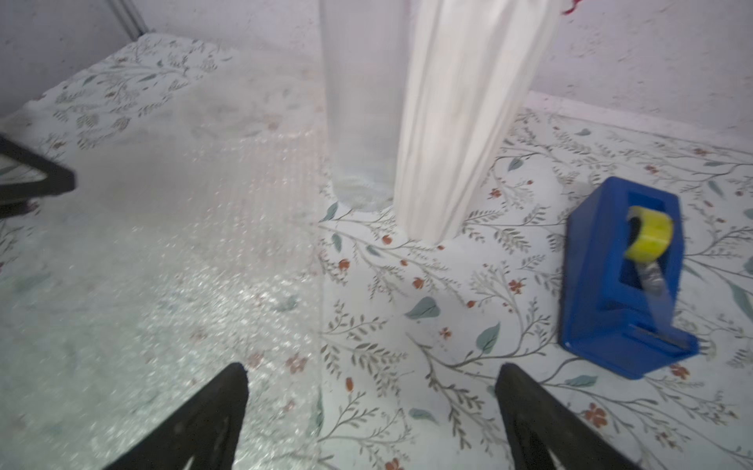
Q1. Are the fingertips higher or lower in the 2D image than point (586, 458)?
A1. higher

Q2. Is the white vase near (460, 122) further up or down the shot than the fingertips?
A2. up

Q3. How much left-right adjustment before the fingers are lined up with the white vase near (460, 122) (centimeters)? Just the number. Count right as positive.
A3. 5.4

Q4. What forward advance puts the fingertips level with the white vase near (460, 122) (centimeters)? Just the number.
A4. 11.6

